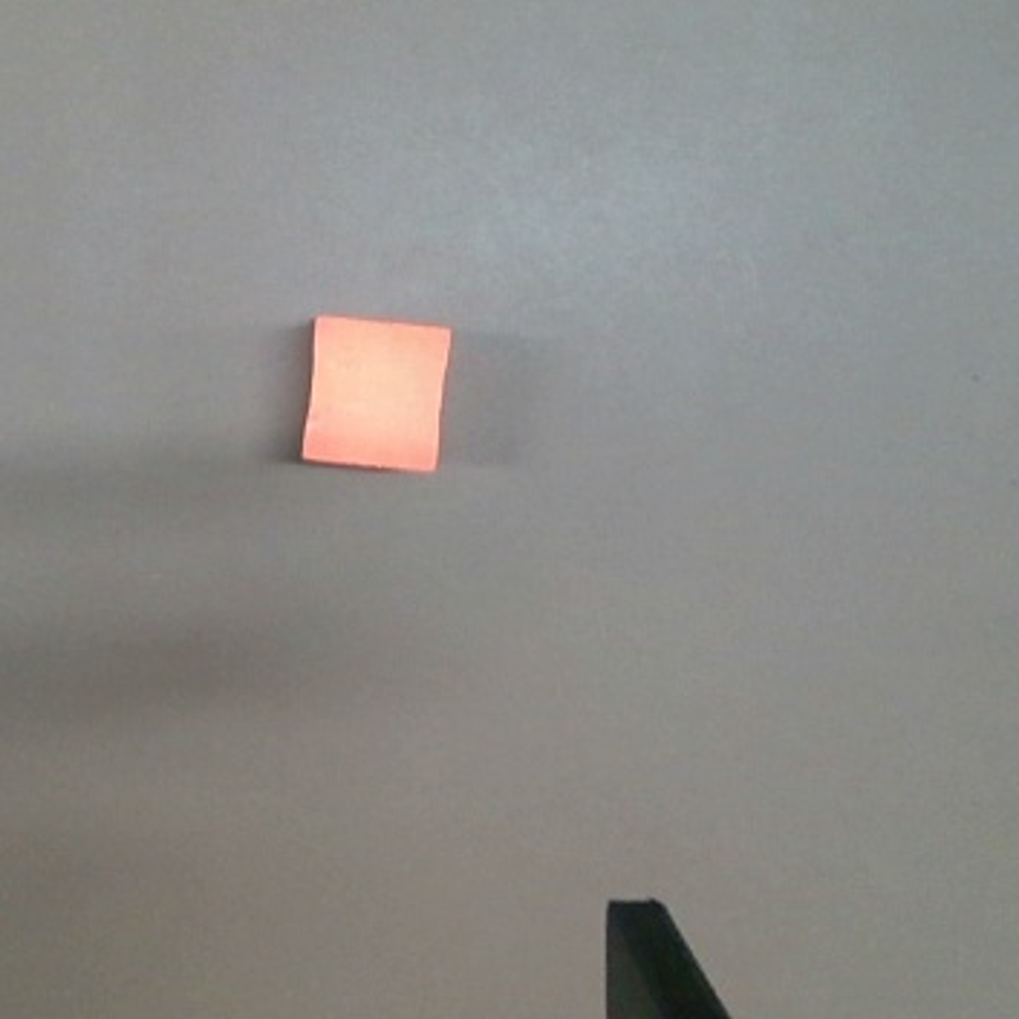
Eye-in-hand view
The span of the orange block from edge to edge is 0.057 meters.
